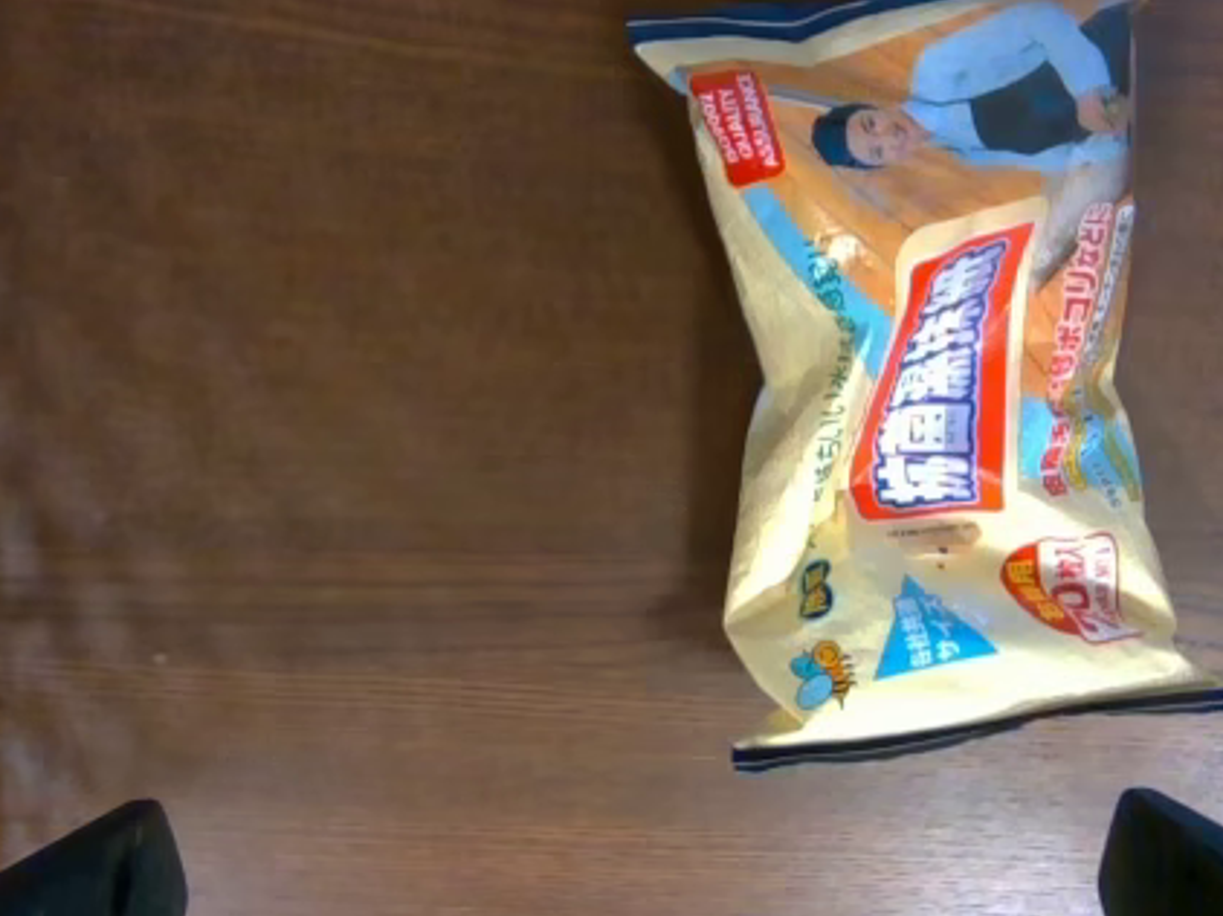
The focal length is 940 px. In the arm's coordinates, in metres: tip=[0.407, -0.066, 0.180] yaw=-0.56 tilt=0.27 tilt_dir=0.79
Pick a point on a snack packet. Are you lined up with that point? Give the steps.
Snack packet: pixel (946, 610)
Where the gripper would land: (610, 507)
Error right in the picture: about 0.091 m
Error up in the picture: about -0.022 m
Picture right, in the arm's axes = (cos(yaw), sin(yaw)) = (cos(-0.56), sin(-0.56)) = (0.847, -0.531)
Picture up, in the arm's axes = (-sin(yaw), cos(yaw)) = (0.531, 0.847)
Move = error right * picture right + error up * picture up = 0.091 * (0.847, -0.531) + (-0.022) * (0.531, 0.847) = (0.065, -0.067) m
New position = tip + move = (0.407, -0.066) + (0.065, -0.067) = (0.472, -0.133) m
Distance to move = sqrt(0.065^2 + (-0.067)^2) = 0.093 m
Lined up (within 0.02 m)? 0.093 >= 0.02, so no
